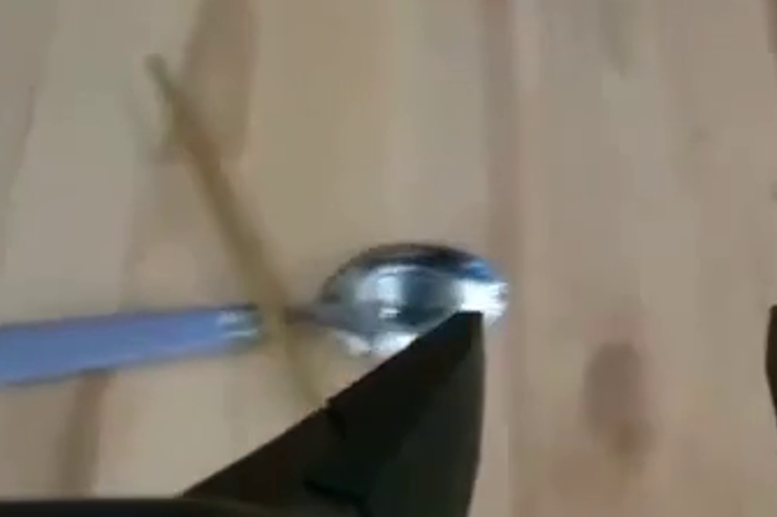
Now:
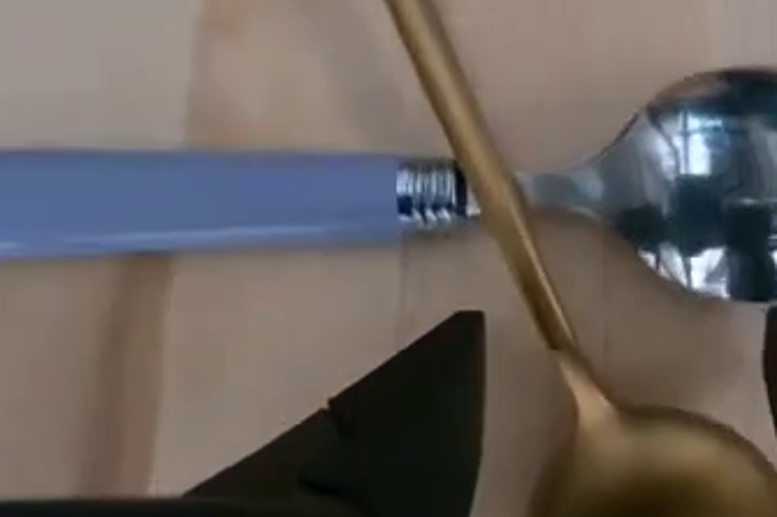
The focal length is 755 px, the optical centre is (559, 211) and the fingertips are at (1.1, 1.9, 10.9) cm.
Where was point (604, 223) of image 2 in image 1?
[332, 329]
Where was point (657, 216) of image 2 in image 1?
[361, 321]
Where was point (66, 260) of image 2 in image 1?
[53, 379]
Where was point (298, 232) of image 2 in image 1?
[175, 350]
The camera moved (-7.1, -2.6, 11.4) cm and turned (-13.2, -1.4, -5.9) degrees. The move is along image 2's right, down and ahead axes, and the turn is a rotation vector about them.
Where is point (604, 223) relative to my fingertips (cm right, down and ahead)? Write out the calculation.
In image 1: (332, 329)
Lens distortion: small
With the camera's turn undone = (332, 329) rotated by (13.2, 1.4, 5.9) degrees = (351, 131)
Parallax in x = 351 - 604 = -253 px
Pixels from centre = 351 - 559 = -208 px
Depth = (focal length · move right - pixels from centre · move ahead) / parallax = (755 · (-7.1) - (-208) · 11.4) / (-253) = (-5360.5 - (-2371.2)) / (-253) = -2989.3 / (-253) = 11.8 cm
Right of the camera = (x - centre x) · depth / focal length = (604 - 559) · 11.8 / 755 = 0.7 cm
Down from the camera = (y - centre y) · depth / focal length = (223 - 211) · 11.8 / 755 = 0.2 cm
From the fingertips = (right, down, depth) - fingertips = (0.7, 0.2, 11.8) - (1.1, 1.9, 10.9) = (-0.4, -1.7, 0.9) cm
Would closing now pinch that exact spot? maybe
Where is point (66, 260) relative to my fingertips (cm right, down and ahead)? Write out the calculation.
In image 1: (53, 379)
Lens distortion: small
With the camera's turn undone = (53, 379) rotated by (13.2, 1.4, 5.9) degrees = (82, 152)
Parallax in y = 152 - 260 = -108 px
Pixels from centre = 152 - 211 = -59 px
Depth = (focal length · move down - pixels from centre · move ahead) / parallax = (755 · (-2.6) - (-59) · 11.4) / (-108) = (-1963 - (-672.6)) / (-108) = -1290.4 / (-108) = 11.9 cm
Right of the camera = (x - centre x) · depth / focal length = (66 - 559) · 11.9 / 755 = -7.8 cm
Down from the camera = (y - centre y) · depth / focal length = (260 - 211) · 11.9 / 755 = 0.8 cm
From the fingertips = (right, down, depth) - fingertips = (-7.8, 0.8, 11.9) - (1.1, 1.9, 10.9) = (-8.9, -1.1, 1.0) cm
Would closing now pinch that exact spot? no
